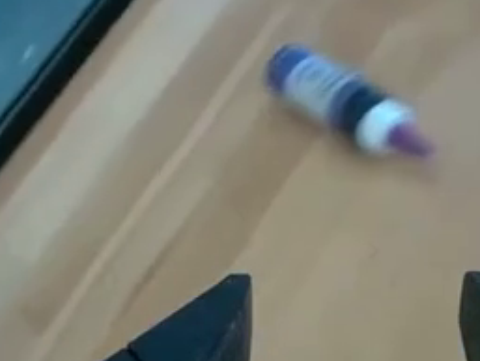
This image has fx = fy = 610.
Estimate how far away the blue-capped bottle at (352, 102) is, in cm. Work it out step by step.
Real size ≈ 3.2 cm
Opposite edges: (336, 129), (366, 81)
Size in pixels = √((366 - 336)² + (129 - 81)²) = 57 px
Depth = focal length × real size / size in pixels = 610 × 3.2 / 57 = 34.2 cm
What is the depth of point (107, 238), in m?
0.41
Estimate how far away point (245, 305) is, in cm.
9.5
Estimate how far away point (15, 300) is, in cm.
40.8
